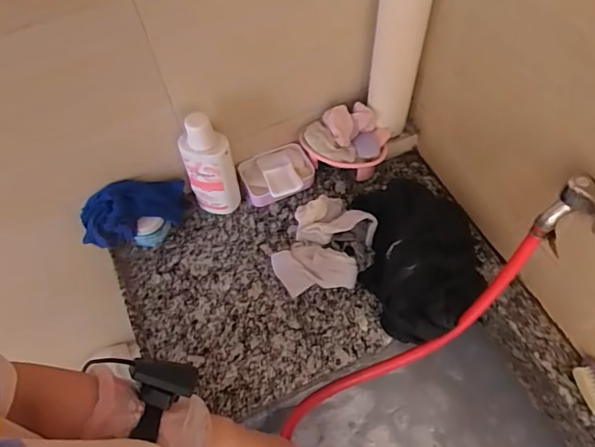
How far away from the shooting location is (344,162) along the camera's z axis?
826 mm

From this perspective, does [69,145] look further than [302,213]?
No

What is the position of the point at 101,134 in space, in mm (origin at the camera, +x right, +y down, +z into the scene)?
(-280, -127, 673)

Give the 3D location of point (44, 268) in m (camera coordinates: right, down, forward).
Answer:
(-0.569, 0.101, 1.061)

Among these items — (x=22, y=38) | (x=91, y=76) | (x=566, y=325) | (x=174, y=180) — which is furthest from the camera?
(x=174, y=180)

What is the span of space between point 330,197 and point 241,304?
24.8cm

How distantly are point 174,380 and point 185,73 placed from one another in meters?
0.424

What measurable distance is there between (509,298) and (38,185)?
2.471 feet

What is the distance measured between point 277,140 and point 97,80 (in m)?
0.342

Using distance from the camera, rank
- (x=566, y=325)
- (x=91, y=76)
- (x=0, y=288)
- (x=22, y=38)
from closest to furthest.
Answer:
(x=22, y=38), (x=91, y=76), (x=566, y=325), (x=0, y=288)

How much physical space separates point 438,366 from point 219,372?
1.301 ft

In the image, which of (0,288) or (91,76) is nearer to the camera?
(91,76)

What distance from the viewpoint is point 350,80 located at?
81.2 cm

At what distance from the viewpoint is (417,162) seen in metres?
0.914

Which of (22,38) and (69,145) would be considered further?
(69,145)

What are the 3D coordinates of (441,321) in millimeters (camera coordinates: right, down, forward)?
(213, 144, 695)

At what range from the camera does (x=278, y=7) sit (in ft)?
2.173

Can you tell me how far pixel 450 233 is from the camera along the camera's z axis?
751 mm

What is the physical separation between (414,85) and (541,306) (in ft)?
1.397

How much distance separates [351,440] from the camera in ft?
2.623

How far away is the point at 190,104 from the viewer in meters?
0.729

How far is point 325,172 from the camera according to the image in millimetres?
901

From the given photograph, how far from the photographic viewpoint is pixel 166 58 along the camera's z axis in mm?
650
